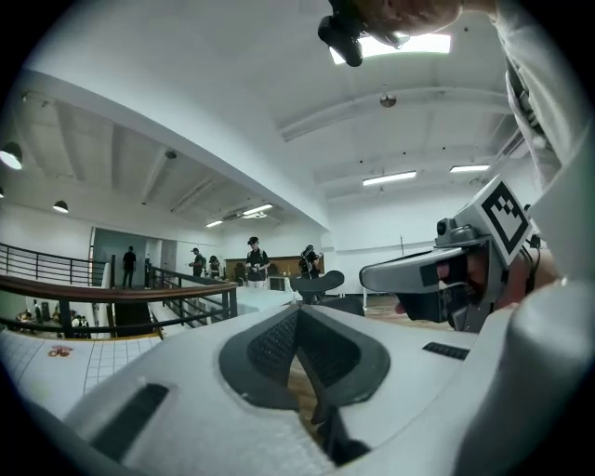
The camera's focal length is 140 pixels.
I'd like to know which is nearer the camera: the spot at pixel column 278, row 214 or the spot at pixel column 280, row 123.
=> The spot at pixel column 280, row 123.
How much distance separates the camera from the spot at pixel column 256, row 152? Roughly is fine.
=> 1.6 m.
What's the distance from my viewpoint to the spot at pixel column 305, row 239? Roughly is fine.
=> 5.0 m.
The spot at pixel column 398, row 255 is how far from the camera? Roughly is fine.
=> 3.6 m.
distance from camera to the spot at pixel column 238, row 172? Roughly is fine.
=> 1.4 m.
What's the depth to the spot at pixel column 244, row 184? Roughly is fine.
=> 1.7 m.
What distance separates the spot at pixel column 256, row 152 from the spot at pixel column 305, row 239? Roughly is fine.
=> 3.6 m.
